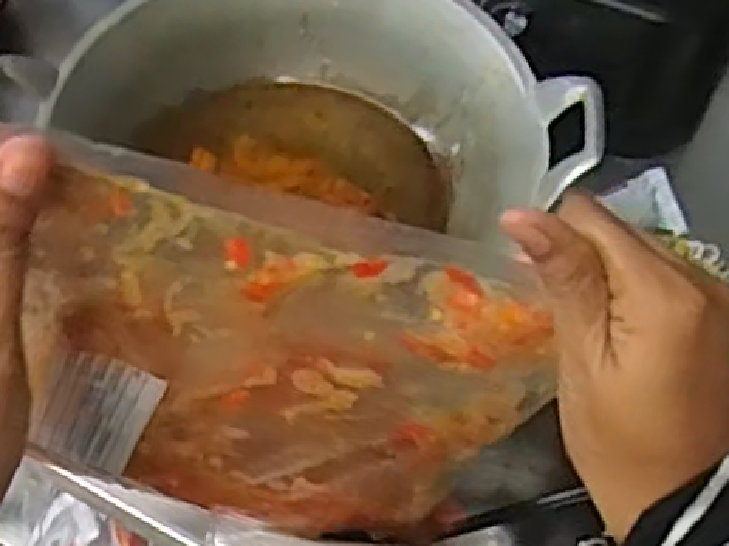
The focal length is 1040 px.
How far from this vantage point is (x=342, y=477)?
395mm

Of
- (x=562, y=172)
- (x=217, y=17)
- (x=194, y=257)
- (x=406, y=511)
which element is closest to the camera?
(x=194, y=257)

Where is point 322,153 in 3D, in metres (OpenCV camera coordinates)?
(-0.028, -0.077, 0.683)

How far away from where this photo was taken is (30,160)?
275 millimetres

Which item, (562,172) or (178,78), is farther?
(178,78)

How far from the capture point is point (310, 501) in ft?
1.328

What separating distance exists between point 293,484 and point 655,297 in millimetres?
153

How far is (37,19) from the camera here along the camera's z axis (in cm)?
78.0

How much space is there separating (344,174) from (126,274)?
0.372 meters

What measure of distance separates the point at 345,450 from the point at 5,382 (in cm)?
14.5

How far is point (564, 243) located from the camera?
1.080 feet

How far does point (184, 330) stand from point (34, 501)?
0.942m

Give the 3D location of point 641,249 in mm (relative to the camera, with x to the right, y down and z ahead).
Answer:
(86, -7, 334)

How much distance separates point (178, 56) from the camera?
0.681m

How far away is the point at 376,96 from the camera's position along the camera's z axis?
2.265 feet

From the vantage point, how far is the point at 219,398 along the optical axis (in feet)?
1.186

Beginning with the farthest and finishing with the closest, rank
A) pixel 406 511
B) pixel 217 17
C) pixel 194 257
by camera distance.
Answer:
pixel 217 17, pixel 406 511, pixel 194 257

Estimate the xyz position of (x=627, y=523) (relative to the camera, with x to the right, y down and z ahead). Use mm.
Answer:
(85, 81, 338)

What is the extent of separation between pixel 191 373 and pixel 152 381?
0.014m

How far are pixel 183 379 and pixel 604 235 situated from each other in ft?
0.481

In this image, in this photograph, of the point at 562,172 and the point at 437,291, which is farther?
the point at 562,172

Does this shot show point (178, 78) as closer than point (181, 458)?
No

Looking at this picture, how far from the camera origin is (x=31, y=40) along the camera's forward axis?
775 millimetres
